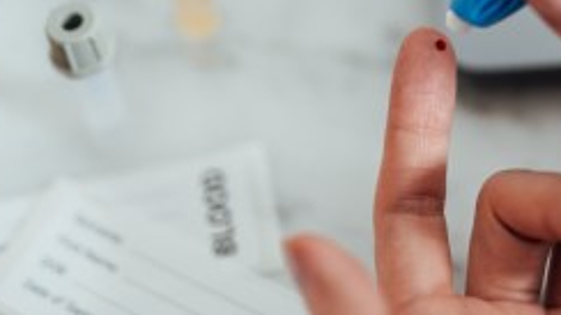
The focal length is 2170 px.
The plastic test tube at (x=88, y=67) sits 21.5in from the camera.
From the lens, the spot at pixel (x=288, y=109) is about 22.9in away.
In camera coordinates, the spot at pixel (x=327, y=21) has a depth of 23.7in.
Measured in 3D, the distance from the spot at pixel (x=28, y=155) to the plastic test tube at (x=88, y=67) is 1.6in.
